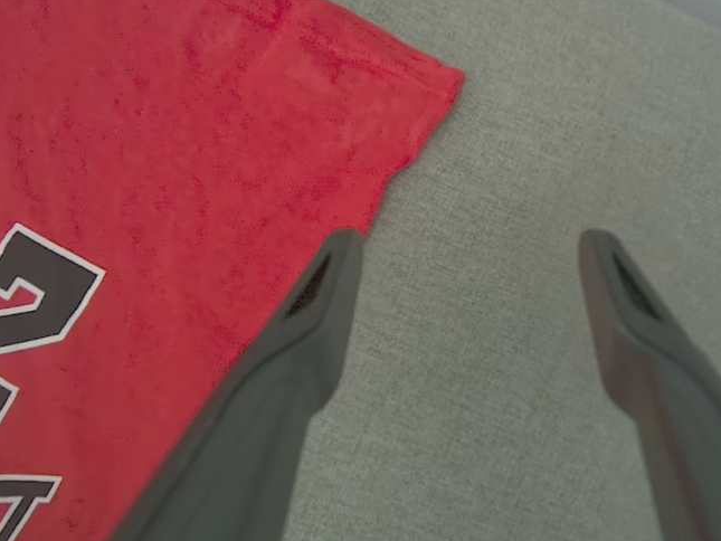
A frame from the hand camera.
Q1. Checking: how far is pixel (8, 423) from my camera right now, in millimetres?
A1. 255 millimetres

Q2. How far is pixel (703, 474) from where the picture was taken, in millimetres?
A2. 61 millimetres

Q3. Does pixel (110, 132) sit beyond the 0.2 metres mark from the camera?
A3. yes

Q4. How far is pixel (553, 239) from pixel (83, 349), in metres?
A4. 0.208 metres

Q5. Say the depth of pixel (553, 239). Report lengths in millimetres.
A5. 246 millimetres

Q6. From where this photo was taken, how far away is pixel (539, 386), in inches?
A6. 9.6 inches

